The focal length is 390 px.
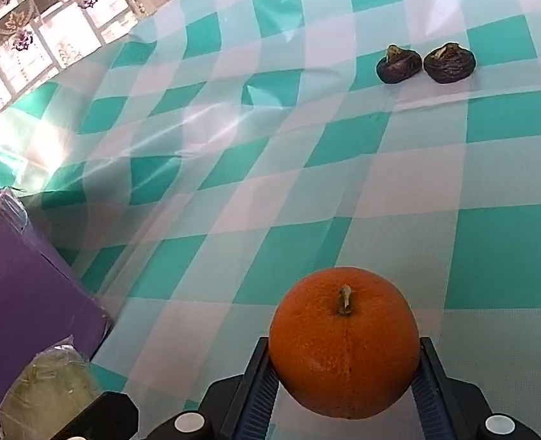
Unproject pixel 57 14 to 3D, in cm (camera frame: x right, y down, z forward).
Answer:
(-71.3, -65.6, 100.6)

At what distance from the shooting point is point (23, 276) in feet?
0.700

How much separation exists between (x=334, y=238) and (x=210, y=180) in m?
0.173

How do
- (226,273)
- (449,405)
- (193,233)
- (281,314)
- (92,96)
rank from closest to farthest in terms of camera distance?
(449,405)
(281,314)
(226,273)
(193,233)
(92,96)

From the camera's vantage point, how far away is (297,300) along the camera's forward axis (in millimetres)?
106

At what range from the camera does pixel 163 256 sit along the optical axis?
293mm

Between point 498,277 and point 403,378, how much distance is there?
0.237 ft

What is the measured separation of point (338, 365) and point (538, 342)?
76 mm

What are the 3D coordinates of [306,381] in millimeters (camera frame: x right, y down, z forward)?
(8, 41, 95)

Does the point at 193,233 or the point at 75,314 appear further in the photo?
the point at 193,233

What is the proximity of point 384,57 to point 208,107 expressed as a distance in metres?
0.179

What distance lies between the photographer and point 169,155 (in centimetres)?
40.3

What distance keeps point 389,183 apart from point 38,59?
4.585 feet

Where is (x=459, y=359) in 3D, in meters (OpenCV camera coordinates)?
(0.065, 0.049, 0.120)

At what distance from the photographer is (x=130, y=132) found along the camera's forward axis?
40.7cm

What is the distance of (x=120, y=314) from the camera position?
0.269 m

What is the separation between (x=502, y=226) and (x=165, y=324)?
19.4 centimetres

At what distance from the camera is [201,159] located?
39.5 centimetres

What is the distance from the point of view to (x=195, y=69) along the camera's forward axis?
45.5 cm

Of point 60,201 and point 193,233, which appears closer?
point 193,233

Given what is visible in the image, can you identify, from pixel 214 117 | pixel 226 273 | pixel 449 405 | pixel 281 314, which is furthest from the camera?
pixel 214 117

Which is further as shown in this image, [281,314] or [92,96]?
[92,96]

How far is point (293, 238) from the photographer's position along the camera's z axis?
0.222 meters
